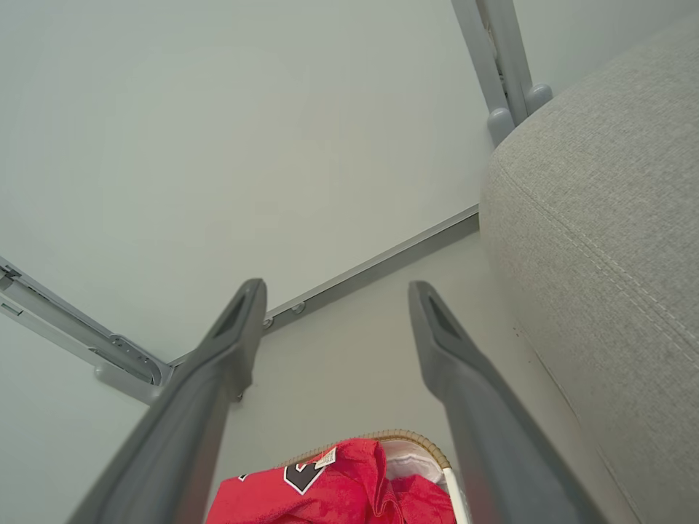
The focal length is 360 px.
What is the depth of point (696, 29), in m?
0.275
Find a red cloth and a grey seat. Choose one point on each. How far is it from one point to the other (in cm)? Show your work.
Red cloth: pixel (339, 493), depth ≈ 42.3 cm
Grey seat: pixel (636, 195), depth ≈ 22.4 cm
Gap in the image plane ≈ 35.7 cm
Depth gap = 42.3 - 22.4 = 19.9 cm
Straight-line distance = √(gap in the image plane² + depth gap²) = √(35.7² + 19.9²) = 40.9 cm
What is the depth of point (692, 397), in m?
0.171
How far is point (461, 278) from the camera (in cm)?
74.4
